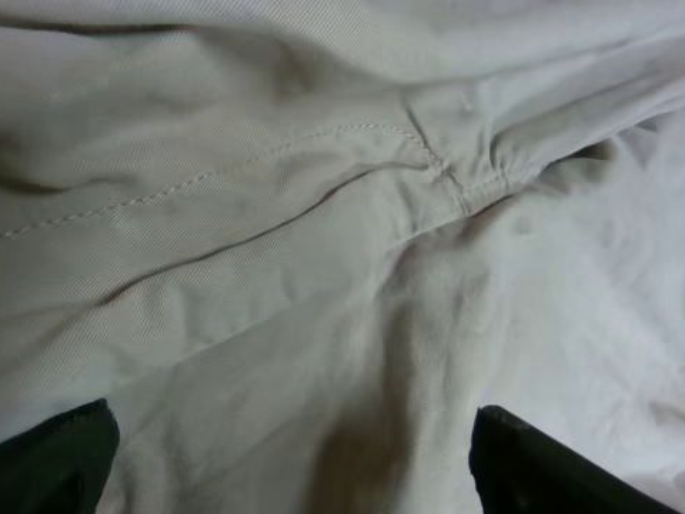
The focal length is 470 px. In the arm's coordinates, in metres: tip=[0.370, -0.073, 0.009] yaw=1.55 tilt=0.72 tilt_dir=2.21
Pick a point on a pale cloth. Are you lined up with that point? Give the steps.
Pale cloth: at (311, 223)
Going straight down, the gripper lands at: (246, 397)
Error right in the picture ≈ 0.017 m
Error up in the picture ≈ 0.042 m
Picture right, in the arm's axes = (cos(yaw), sin(yaw)) = (cos(1.55), sin(1.55)) = (0.021, 1.000)
Picture up, in the arm's axes = (-sin(yaw), cos(yaw)) = (-1.000, 0.021)
Move = error right · picture right + error up · picture up = 0.017 · (0.021, 1.000) + 0.042 · (-1.000, 0.021) = (-0.042, 0.018) m
New position = tip + move = (0.370, -0.073) + (-0.042, 0.018) = (0.328, -0.055) m
Distance to move = √((-0.042)² + 0.018²) = 0.046 m
Lined up (within 0.02 m)? 0.046 ≥ 0.02, so no
